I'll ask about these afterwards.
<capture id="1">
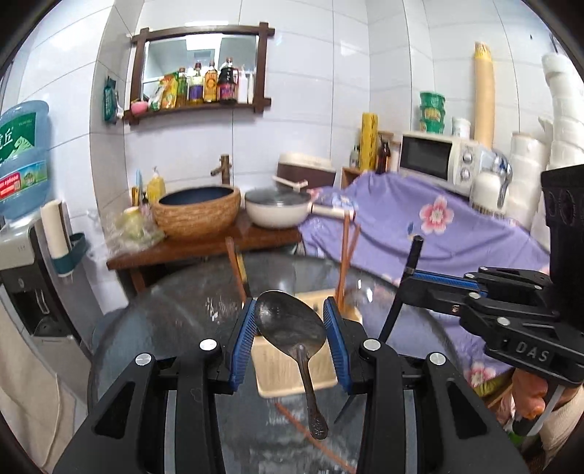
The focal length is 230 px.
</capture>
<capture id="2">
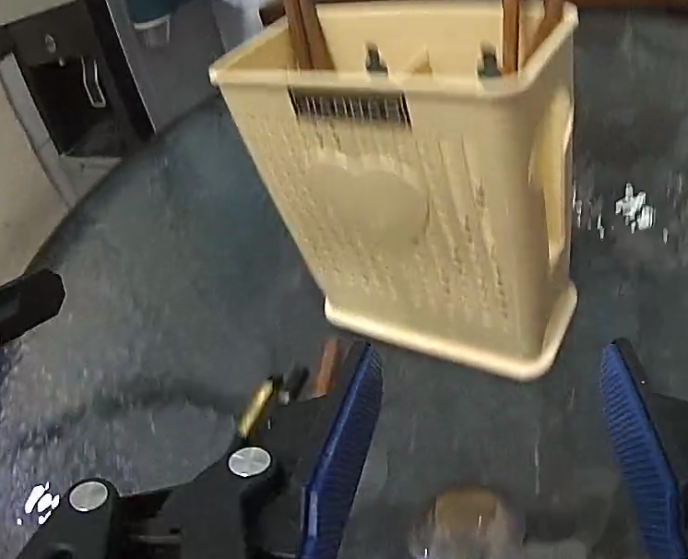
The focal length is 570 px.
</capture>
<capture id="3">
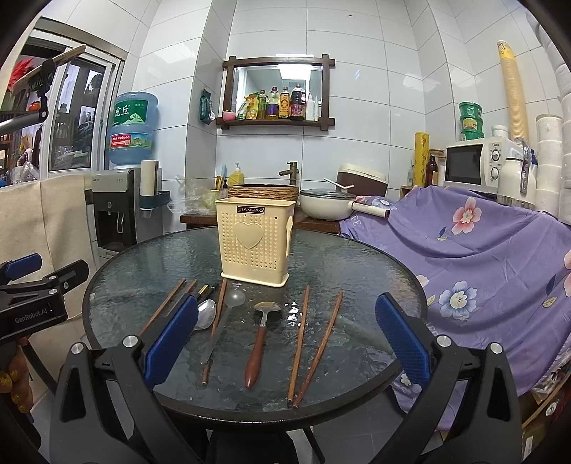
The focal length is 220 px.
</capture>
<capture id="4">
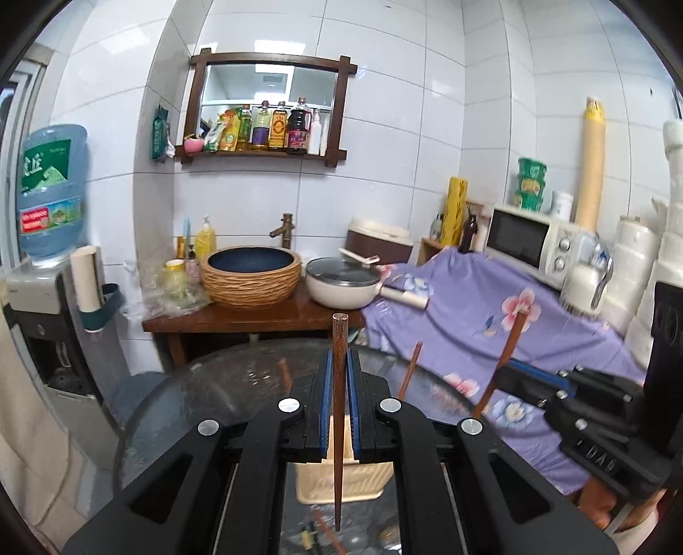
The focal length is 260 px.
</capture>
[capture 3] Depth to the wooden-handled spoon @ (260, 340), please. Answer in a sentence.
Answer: Its depth is about 24.6 cm.
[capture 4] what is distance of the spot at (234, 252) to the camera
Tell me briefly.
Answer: Depth: 104.5 cm.
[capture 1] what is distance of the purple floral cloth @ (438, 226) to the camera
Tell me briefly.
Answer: Somewhere near 76.8 cm.
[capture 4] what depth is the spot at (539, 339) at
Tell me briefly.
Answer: About 66.8 cm.
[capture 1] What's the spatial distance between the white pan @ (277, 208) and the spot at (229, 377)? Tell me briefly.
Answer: About 79.9 cm.
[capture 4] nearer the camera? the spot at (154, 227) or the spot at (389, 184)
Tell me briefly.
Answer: Looks like the spot at (154, 227).
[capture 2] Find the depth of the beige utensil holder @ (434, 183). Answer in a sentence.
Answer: It's about 19.9 cm away.
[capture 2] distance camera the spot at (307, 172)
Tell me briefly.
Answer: Around 24.0 cm.
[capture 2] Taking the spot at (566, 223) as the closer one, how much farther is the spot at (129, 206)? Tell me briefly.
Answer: Approximately 27.0 cm.
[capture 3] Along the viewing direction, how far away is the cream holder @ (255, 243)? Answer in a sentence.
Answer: Its depth is about 39.9 cm.
